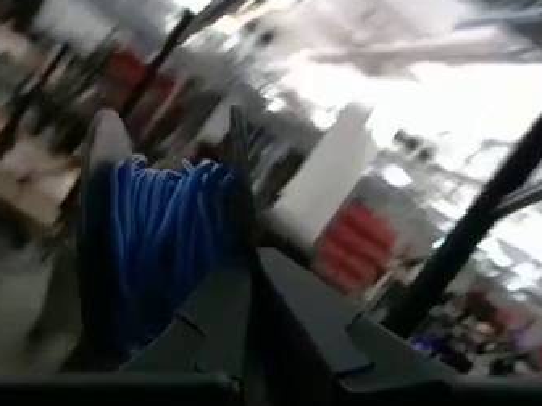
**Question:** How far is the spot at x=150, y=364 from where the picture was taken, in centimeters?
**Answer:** 6.0

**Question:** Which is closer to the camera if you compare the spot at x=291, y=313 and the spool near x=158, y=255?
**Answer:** spot at x=291, y=313

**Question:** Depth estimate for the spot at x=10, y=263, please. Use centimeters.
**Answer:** 323.9

